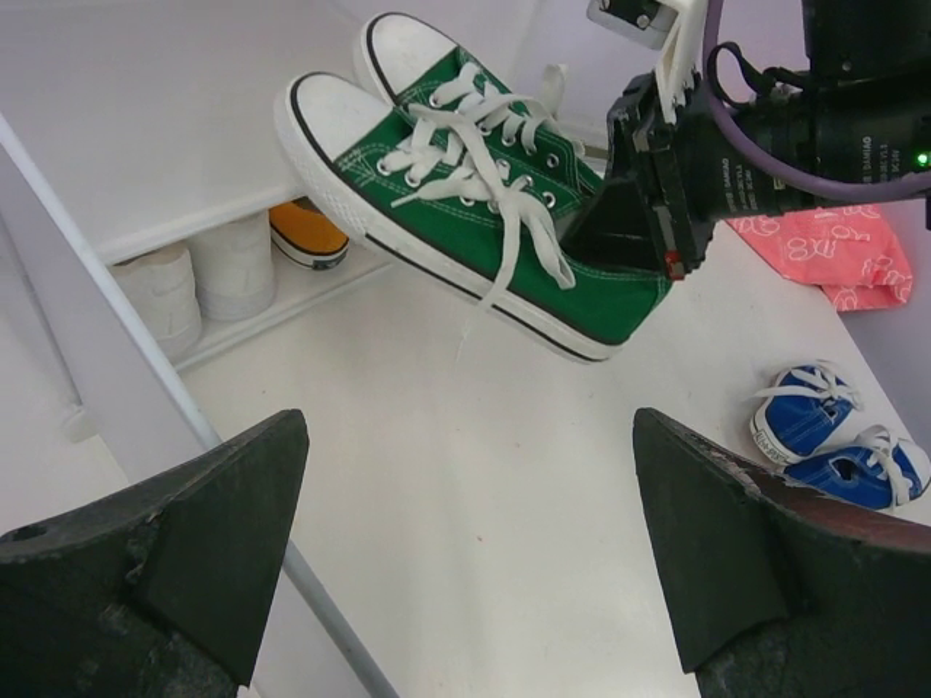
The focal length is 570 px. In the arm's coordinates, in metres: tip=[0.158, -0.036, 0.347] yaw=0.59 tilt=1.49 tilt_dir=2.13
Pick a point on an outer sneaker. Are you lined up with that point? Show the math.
Outer sneaker: at (409, 182)
Going straight down, the gripper lands at: (311, 625)
Offset right in the picture ≈ -0.006 m (measured in the arm's xy plane; from this camera angle, the point appears right of the landing spot)
Offset up in the picture ≈ 0.187 m
Picture right, in the arm's axes = (cos(yaw), sin(yaw)) = (cos(0.59), sin(0.59)) = (0.831, 0.556)
Picture up, in the arm's axes = (-sin(yaw), cos(yaw)) = (-0.556, 0.831)
Move = offset right × picture right + offset up × picture up = -0.006 × (0.831, 0.556) + 0.187 × (-0.556, 0.831) = (-0.109, 0.152) m
New position = tip + move = (0.158, -0.036) + (-0.109, 0.152) = (0.049, 0.116) m
Length of the move = √((-0.109)² + 0.152²) = 0.187 m
Lined up (within 0.02 m)? 0.187 ≥ 0.02, so no
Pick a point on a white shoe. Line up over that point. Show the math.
White shoe: at (234, 272)
Going straight down, the gripper lands at: (311, 625)
Offset right in the picture ≈ -0.110 m
Offset up in the picture ≈ 0.251 m
Picture right, in the arm's axes = (cos(yaw), sin(yaw)) = (cos(0.59), sin(0.59)) = (0.831, 0.556)
Picture up, in the arm's axes = (-sin(yaw), cos(yaw)) = (-0.556, 0.831)
Move = offset right × picture right + offset up × picture up = -0.110 × (0.831, 0.556) + 0.251 × (-0.556, 0.831) = (-0.231, 0.147) m
New position = tip + move = (0.158, -0.036) + (-0.231, 0.147) = (-0.073, 0.111) m
Length of the move = √((-0.231)² + 0.147²) = 0.274 m
Lined up before moving (within 0.02 m)? 0.274 ≥ 0.02, so no
